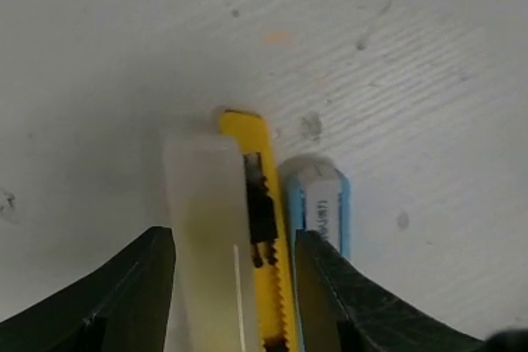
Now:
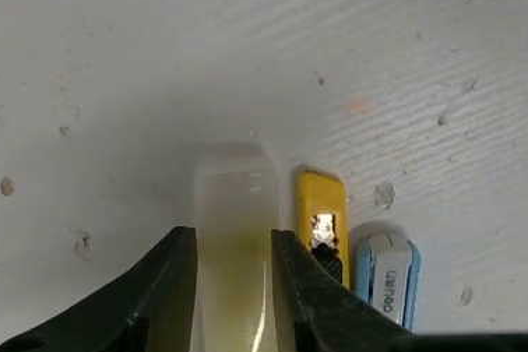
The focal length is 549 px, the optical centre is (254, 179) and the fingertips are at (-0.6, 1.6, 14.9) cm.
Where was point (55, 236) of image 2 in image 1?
out of view
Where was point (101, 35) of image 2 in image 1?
out of view
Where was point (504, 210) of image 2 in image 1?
[432, 132]
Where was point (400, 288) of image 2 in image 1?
[333, 217]
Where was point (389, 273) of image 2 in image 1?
[320, 203]
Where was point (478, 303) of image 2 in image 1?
[415, 228]
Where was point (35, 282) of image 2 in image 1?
out of view
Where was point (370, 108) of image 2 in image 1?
[288, 38]
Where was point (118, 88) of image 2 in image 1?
[25, 36]
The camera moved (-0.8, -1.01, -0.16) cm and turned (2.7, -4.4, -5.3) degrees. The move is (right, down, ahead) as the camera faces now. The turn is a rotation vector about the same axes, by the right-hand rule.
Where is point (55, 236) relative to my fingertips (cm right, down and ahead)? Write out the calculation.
Same point in image 1: out of view, so can't triangulate
Estimated depth ≈ 15.9 cm
Right of the camera = (x − centre x) × depth ÷ focal length = (55 − 254) × 15.9 ÷ 549 = -5.8 cm
Down from the camera = (y − centre y) × depth ÷ focal length = (236 − 179) × 15.9 ÷ 549 = 1.7 cm
From the fingertips = (right, down, depth) − fingertips = (-5.8, 1.7, 15.9) − (-0.6, 1.6, 14.9) = (-5.2, 0.1, 1.0) cm
If I closed now, would that point be between the fingertips? no
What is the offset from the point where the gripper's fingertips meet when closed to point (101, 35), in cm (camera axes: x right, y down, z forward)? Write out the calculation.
Same point in image 1: out of view, so can't triangulate
Estimated depth ≈ 13.9 cm
Right of the camera = (x − centre x) × depth ÷ focal length = (101 − 254) × 13.9 ÷ 549 = -3.9 cm
Down from the camera = (y − centre y) × depth ÷ focal length = (35 − 179) × 13.9 ÷ 549 = -3.6 cm
From the fingertips = (right, down, depth) − fingertips = (-3.9, -3.6, 13.9) − (-0.6, 1.6, 14.9) = (-3.3, -5.2, -1.0) cm
If I closed now, would that point be between the fingertips? no
